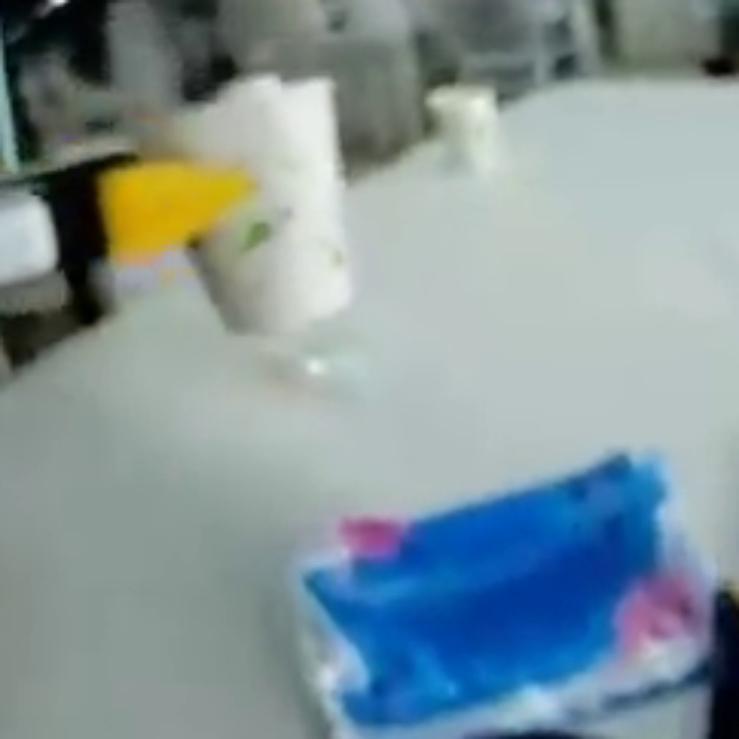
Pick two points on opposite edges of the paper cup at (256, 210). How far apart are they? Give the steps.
True span ≈ 9.1 cm
Edges: (240, 76), (272, 337)
Span in the image = √((272 − 240)² + (337 − 76)²) = 263 px
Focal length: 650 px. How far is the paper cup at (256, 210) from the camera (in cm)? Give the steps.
Distance from the camera = focal length × true span ÷ span in the image = 650 × 9.1 ÷ 263 = 22.5 cm
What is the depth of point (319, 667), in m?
0.18
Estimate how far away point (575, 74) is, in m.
2.97
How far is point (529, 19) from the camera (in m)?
2.61
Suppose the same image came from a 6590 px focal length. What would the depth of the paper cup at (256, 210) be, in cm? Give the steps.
Distance from the camera = focal length × true span ÷ span in the image = 6590 × 9.1 ÷ 263 = 228.0 cm
